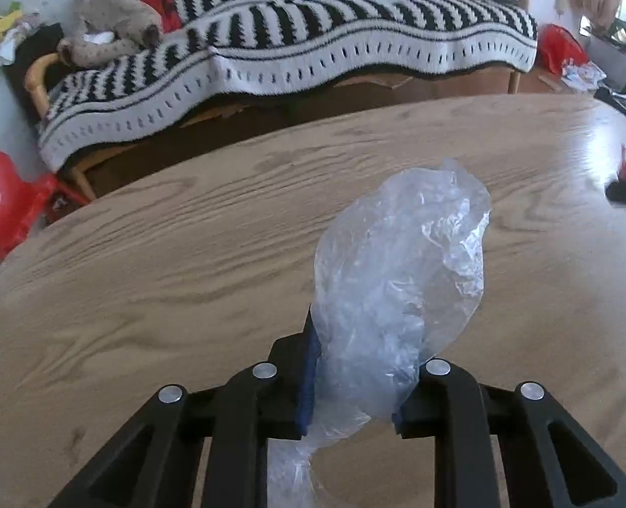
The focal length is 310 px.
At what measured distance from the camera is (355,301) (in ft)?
0.284

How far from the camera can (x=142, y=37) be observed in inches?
25.12

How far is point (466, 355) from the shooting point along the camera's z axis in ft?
0.563

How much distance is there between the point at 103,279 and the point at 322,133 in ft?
0.905

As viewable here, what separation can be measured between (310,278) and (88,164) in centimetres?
89.8

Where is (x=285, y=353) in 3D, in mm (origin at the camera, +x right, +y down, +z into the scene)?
(-9, 31, 94)

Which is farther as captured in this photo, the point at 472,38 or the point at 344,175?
the point at 472,38

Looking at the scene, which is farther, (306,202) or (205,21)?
(205,21)

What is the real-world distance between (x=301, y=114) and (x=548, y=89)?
146.0 centimetres

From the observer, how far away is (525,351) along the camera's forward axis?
16.3cm

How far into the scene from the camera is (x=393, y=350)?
8.2 centimetres

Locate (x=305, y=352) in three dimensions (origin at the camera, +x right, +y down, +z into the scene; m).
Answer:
(-0.003, 0.030, 0.092)

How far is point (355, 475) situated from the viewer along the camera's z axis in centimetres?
14.2

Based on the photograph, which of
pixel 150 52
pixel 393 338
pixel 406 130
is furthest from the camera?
pixel 150 52

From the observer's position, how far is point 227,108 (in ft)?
2.333

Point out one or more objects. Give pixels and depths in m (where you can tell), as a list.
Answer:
- crumpled clear plastic bag [396, 280]
- wooden table [144, 270]: 0.248 m
- black-and-white striped blanket [295, 39]: 0.624 m

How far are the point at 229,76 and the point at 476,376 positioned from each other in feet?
2.478

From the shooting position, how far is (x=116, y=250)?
26.7 centimetres
